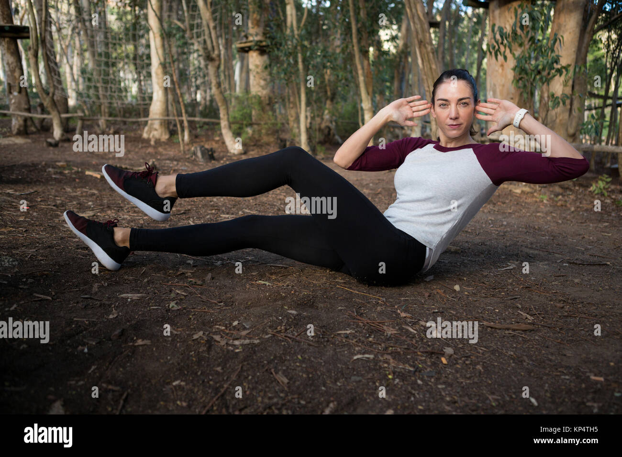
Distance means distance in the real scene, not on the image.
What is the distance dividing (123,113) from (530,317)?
11.9 metres

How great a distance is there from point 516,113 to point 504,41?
154 inches

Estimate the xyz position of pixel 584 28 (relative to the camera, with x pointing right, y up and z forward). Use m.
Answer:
(3.56, 2.60, 5.93)

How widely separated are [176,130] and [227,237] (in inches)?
350

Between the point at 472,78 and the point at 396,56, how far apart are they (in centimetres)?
1057

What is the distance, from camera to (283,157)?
7.20 feet

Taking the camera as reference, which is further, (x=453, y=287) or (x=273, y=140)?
(x=273, y=140)

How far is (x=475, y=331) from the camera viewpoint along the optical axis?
1935 mm

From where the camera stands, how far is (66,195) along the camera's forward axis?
170 inches

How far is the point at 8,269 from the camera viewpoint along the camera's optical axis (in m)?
2.25

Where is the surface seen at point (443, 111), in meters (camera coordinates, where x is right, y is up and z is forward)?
(0.64, 0.56, 2.18)

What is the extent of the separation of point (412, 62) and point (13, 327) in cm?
1049

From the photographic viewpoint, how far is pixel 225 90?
42.4 feet

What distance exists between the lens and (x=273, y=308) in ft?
6.66

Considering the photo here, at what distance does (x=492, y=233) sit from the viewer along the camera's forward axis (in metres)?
3.86

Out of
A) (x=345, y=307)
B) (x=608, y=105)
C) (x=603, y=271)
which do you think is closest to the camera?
(x=345, y=307)

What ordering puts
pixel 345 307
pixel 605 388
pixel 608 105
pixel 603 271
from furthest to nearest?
pixel 608 105, pixel 603 271, pixel 345 307, pixel 605 388

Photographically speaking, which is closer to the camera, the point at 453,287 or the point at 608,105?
the point at 453,287

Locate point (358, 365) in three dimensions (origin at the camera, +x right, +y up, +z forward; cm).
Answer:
(17, -49, 163)

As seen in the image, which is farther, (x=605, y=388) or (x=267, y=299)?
(x=267, y=299)

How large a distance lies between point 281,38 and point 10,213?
5.53m

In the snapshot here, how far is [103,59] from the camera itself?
29.5 feet

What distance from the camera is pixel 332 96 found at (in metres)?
9.81
